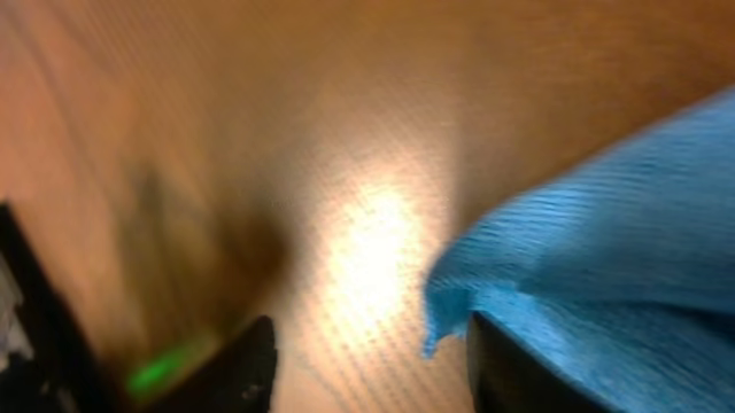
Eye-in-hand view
The sideways correction needed to align the end effector with the blue cloth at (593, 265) is 6.2 cm to the right.
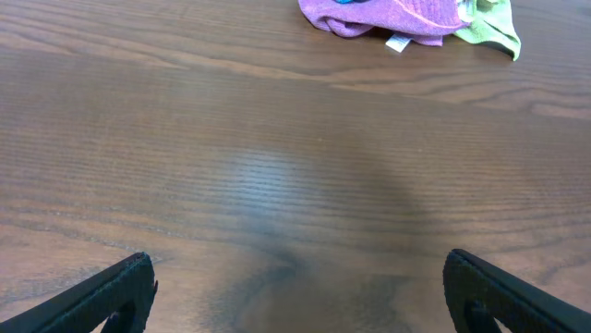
The sideways correction needed to align the end effector with the purple cloth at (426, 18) is 14.5 cm to the right.
